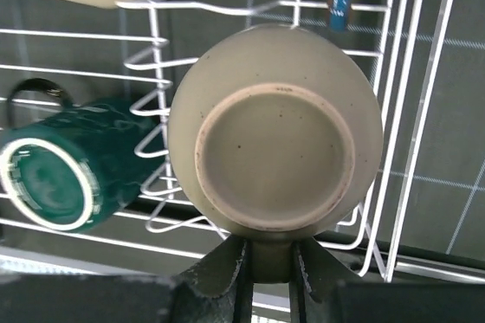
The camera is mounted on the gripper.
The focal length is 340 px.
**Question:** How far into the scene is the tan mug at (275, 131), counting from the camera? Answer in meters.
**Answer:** About 0.08 m from the camera.

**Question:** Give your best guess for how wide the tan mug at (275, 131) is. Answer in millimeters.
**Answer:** About 58 mm across.

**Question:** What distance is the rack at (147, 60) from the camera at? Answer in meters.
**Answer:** Depth: 0.29 m.

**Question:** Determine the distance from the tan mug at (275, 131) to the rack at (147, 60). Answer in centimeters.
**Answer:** Approximately 26 cm.

